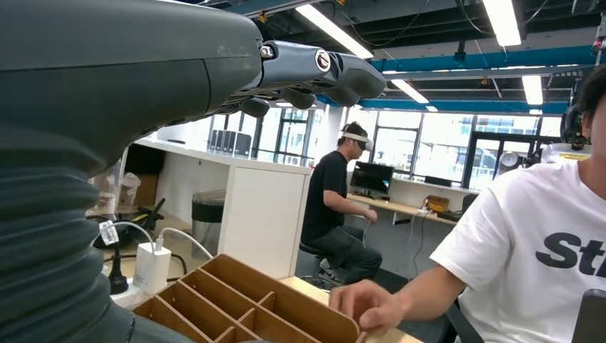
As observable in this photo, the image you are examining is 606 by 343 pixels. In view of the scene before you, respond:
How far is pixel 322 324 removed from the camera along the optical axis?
272 millimetres

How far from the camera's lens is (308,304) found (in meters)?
0.282

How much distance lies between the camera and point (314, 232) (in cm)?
192.4

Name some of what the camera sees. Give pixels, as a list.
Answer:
- wooden slotted box [251, 301]

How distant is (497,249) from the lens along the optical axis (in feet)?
1.921

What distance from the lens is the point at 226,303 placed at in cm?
30.1
